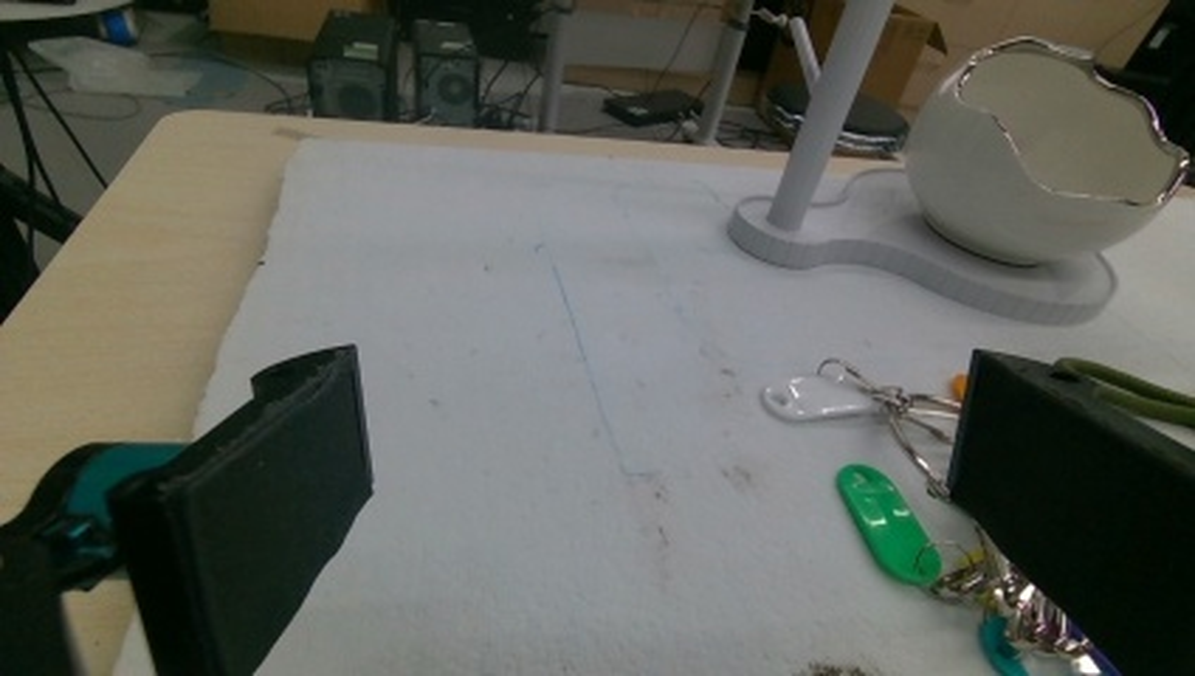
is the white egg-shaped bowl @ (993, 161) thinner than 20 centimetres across Yes.
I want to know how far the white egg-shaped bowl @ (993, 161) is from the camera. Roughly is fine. Around 32 centimetres.
